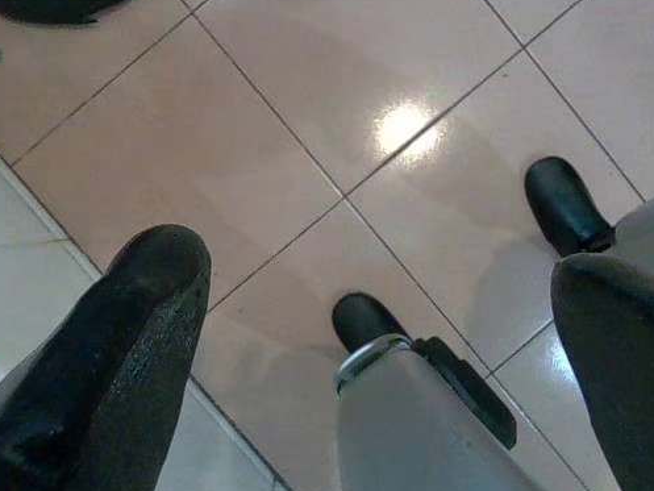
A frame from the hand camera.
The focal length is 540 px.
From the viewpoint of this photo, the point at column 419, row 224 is 0.67 m away.
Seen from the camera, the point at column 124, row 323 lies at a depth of 0.07 m.
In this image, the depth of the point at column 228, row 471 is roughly 0.59 m.
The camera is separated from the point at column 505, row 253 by 0.66 m.
